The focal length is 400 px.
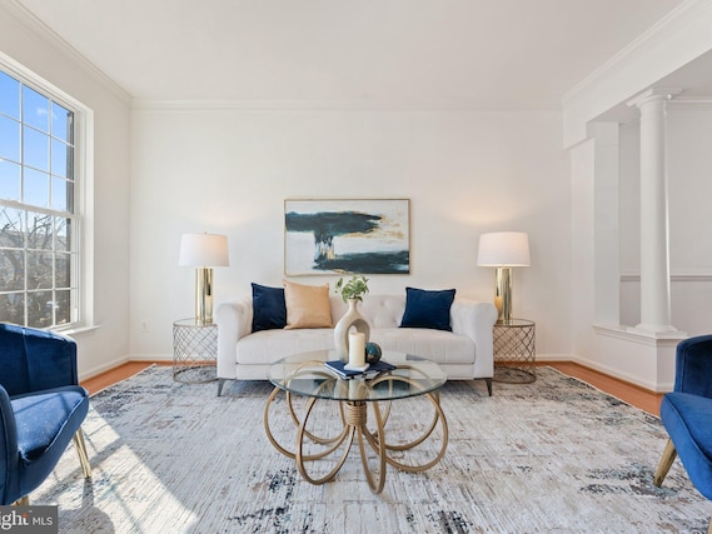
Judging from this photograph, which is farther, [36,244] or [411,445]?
[36,244]

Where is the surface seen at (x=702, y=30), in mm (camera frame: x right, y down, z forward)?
(2246, -1531, 2509)

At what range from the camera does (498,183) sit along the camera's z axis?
4111mm

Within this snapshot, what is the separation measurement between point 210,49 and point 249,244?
69.6 inches

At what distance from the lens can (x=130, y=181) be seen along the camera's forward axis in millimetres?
4182

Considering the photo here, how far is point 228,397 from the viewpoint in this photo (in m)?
3.02

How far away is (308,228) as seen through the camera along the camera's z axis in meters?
4.13

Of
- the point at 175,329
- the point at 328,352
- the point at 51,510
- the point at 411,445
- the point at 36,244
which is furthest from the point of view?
the point at 175,329

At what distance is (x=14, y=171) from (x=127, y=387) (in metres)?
1.77

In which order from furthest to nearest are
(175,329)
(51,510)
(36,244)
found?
1. (175,329)
2. (36,244)
3. (51,510)

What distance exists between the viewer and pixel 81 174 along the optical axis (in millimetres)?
3635

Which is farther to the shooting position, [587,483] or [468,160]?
[468,160]

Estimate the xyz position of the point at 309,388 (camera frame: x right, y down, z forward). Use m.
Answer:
(-0.20, 0.52, 1.73)

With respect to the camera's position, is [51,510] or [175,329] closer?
[51,510]

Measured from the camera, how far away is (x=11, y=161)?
9.62 feet

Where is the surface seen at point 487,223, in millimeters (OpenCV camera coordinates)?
(1368, -454, 4112)

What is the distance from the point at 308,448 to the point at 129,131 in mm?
3714

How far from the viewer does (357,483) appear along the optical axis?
1770 mm

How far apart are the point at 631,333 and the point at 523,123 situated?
2287 mm

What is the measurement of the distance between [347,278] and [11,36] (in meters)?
3.05

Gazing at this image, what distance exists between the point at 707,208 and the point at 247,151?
15.5ft

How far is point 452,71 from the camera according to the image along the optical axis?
347 cm

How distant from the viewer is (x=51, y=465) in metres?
1.40
